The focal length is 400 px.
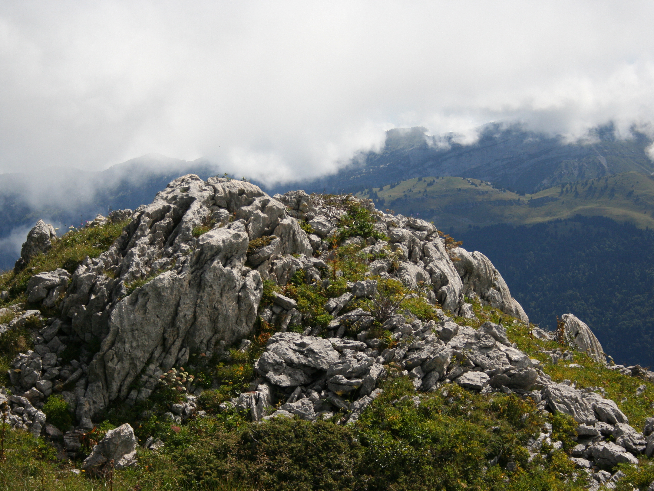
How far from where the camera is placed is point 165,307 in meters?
16.7

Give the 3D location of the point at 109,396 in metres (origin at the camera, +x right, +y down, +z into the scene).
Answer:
(-8.30, 5.77, 15.00)

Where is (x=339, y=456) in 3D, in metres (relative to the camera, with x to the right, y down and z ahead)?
(0.36, 6.48, 12.21)

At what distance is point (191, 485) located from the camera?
37.2 feet

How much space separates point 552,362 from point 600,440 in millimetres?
7975

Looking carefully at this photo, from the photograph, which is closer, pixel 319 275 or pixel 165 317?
pixel 165 317

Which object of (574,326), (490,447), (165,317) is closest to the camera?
(490,447)

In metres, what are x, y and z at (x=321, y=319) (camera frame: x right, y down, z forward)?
(-0.25, 3.55, 19.12)

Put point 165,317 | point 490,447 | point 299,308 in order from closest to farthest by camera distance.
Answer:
1. point 490,447
2. point 165,317
3. point 299,308

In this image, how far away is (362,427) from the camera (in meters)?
13.5

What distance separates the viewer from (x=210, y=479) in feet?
36.5

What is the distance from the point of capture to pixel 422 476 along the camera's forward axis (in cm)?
1197

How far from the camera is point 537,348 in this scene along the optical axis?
79.7 feet

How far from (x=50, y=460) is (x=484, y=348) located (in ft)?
58.0

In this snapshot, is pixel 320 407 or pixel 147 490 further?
pixel 320 407

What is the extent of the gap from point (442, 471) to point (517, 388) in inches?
260

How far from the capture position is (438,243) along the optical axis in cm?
3490

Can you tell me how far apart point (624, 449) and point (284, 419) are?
466 inches

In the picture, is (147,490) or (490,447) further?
(490,447)

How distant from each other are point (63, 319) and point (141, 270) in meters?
3.76

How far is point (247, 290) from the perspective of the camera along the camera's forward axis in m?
18.3

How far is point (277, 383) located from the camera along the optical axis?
15388 millimetres

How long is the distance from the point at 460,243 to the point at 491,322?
1453cm
